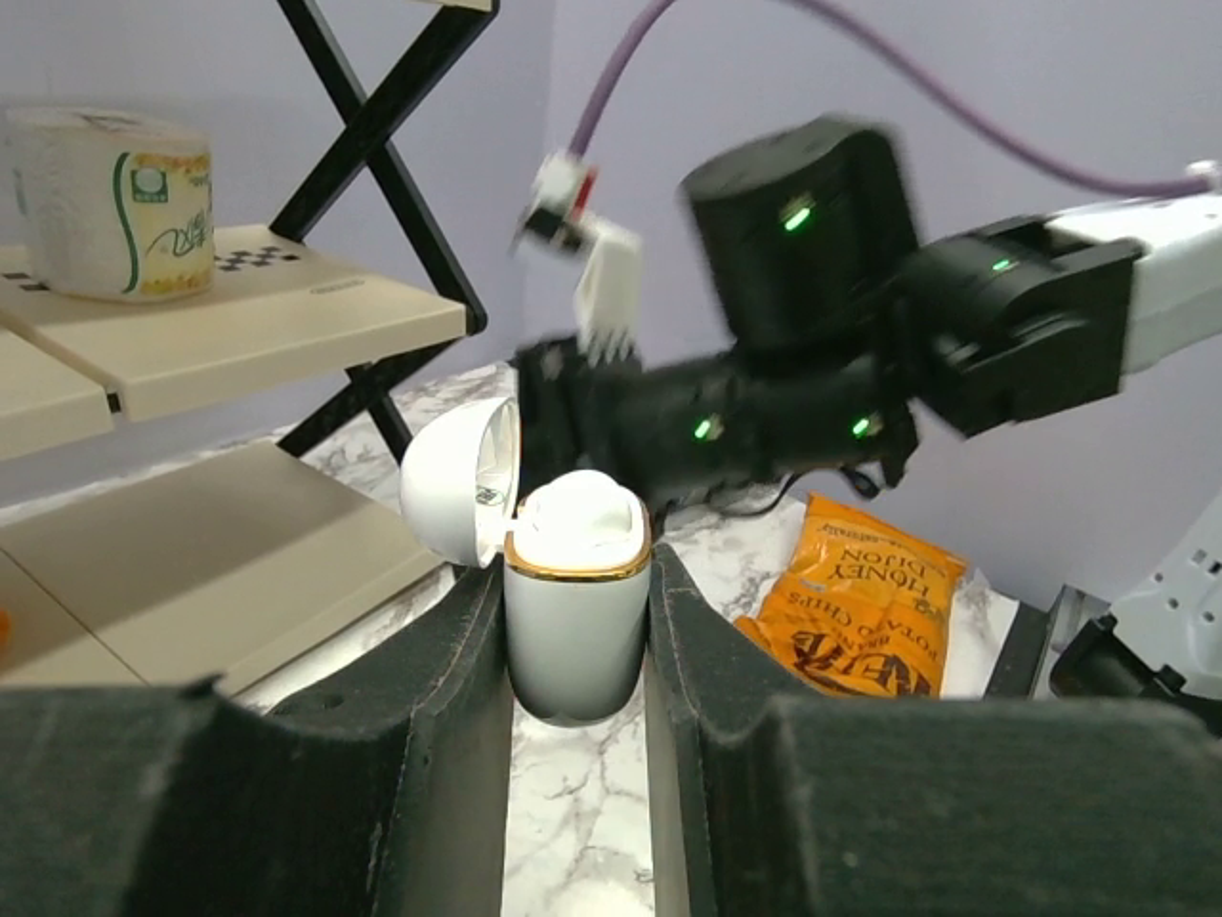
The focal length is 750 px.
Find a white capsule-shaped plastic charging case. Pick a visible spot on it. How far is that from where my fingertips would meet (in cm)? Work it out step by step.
Where the fingertips would meet: at (584, 562), depth ≈ 14.9 cm
White capsule-shaped plastic charging case: at (579, 543), depth ≈ 10.8 cm
Ahead = object depth − fingertip depth = 10.8 − 14.9 = -4.1 cm
Right of the fingertips ≈ 0.1 cm
Down from the fingertips ≈ -0.8 cm
Total distance = √(ahead² + right² + down²) = √((-4.1)² + 0.1² + (-0.8)²) = 4.2 cm
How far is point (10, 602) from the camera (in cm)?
49.3
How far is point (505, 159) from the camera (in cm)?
91.5
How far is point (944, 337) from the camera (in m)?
0.27
